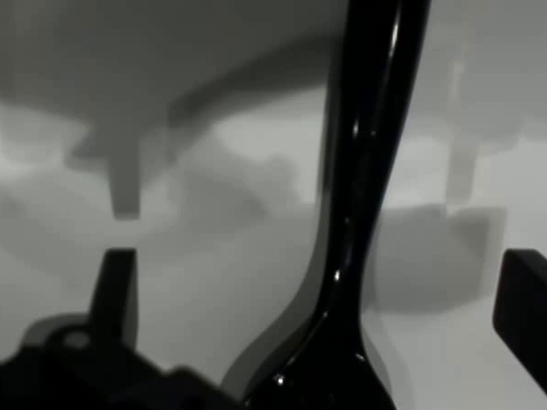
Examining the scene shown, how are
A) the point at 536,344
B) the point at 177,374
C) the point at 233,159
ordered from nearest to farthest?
the point at 177,374
the point at 536,344
the point at 233,159

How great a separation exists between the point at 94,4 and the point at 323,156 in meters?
0.071

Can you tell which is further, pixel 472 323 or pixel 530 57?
pixel 472 323

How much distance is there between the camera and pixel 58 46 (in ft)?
0.522

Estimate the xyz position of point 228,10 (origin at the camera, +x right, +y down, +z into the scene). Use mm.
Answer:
(-11, -48, 165)

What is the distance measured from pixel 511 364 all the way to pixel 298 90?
112mm

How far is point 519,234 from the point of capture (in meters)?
0.203

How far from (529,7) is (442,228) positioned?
0.204ft

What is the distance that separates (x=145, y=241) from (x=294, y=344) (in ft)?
0.175

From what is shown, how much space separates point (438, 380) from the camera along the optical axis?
0.216 meters

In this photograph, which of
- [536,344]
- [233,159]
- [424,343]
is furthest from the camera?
[424,343]

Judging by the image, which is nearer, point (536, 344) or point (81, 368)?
point (81, 368)

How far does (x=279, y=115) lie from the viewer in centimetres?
17.6

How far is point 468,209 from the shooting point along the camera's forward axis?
197mm

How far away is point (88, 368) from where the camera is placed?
0.343 ft

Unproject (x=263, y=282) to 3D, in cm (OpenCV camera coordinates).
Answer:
(-0.3, 2.2, 19.2)

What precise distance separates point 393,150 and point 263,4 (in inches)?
2.01

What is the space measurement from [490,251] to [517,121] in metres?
0.038

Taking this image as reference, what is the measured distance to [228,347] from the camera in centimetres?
19.7

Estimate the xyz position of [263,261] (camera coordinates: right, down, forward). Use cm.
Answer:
(-0.3, 1.6, 19.0)

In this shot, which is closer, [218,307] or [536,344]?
[536,344]

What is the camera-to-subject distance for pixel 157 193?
0.580 feet

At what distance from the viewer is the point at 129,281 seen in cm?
13.7
